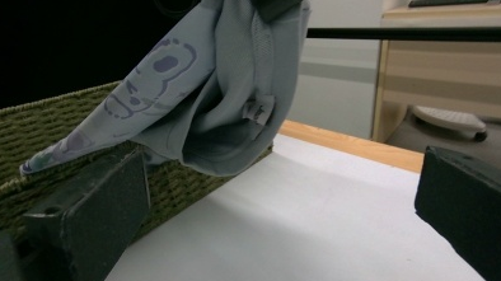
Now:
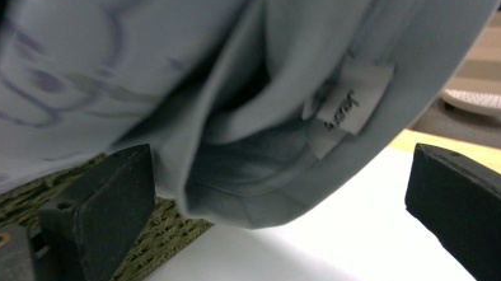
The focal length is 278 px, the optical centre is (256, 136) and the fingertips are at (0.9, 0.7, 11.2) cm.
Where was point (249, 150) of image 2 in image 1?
[218, 138]
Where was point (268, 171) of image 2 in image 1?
[228, 148]
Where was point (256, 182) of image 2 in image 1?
[221, 154]
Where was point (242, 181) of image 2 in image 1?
[213, 154]
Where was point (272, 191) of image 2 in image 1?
[229, 158]
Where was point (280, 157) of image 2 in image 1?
[235, 141]
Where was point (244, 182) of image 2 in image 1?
[215, 154]
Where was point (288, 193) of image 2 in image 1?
[237, 159]
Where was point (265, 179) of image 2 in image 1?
[226, 153]
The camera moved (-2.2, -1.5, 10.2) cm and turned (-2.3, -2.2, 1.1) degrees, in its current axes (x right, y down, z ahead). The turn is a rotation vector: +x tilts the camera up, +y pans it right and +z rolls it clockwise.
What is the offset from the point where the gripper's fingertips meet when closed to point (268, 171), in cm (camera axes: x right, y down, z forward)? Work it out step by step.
In image 1: (228, 148)
Lens distortion: small
Without the rotation = (228, 148) rotated by (2.3, 2.2, -1.1) degrees = (239, 137)
Parallax in y = 137 - 171 = -34 px
Pixels from centre = 137 - 136 = 1 px
Depth = (focal length * move down - pixels from centre * move ahead) / parallax = (278 * (-1.5) - 1 * 10.2) / (-34) = (-417 - 10.2) / (-34) = -427.2 / (-34) = 12.6 cm
Right of the camera = (x - centre x) * depth / focal length = (268 - 256) * 12.6 / 278 = 0.5 cm
Down from the camera = (y - centre y) * depth / focal length = (171 - 136) * 12.6 / 278 = 1.6 cm
Offset = (right, down, depth) - fingertips = (0.5, 1.6, 12.6) - (0.9, 0.7, 11.2) = (-0.4, 0.9, 1.4) cm
Between the fingers? maybe
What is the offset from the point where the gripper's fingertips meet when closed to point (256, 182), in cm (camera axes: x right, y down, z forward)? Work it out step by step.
In image 1: (221, 154)
Lens distortion: small
Without the rotation = (221, 154) rotated by (2.3, 2.2, -1.1) degrees = (232, 143)
Parallax in y = 143 - 182 = -39 px
Pixels from centre = 143 - 136 = 7 px
Depth = (focal length * move down - pixels from centre * move ahead) / parallax = (278 * (-1.5) - 7 * 10.2) / (-39) = (-417 - 71.4) / (-39) = -488.4 / (-39) = 12.5 cm
Right of the camera = (x - centre x) * depth / focal length = (256 - 256) * 12.5 / 278 = 0.0 cm
Down from the camera = (y - centre y) * depth / focal length = (182 - 136) * 12.5 / 278 = 2.1 cm
Offset = (right, down, depth) - fingertips = (0.0, 2.1, 12.5) - (0.9, 0.7, 11.2) = (-0.9, 1.4, 1.3) cm
Between the fingers? maybe
